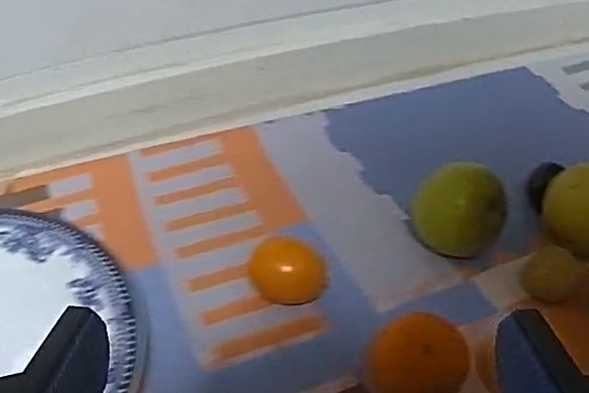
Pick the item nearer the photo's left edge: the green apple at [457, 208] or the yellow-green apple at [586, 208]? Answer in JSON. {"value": "the green apple"}
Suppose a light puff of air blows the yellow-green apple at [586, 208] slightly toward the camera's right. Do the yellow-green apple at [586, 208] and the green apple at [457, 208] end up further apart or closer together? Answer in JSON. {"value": "further apart"}
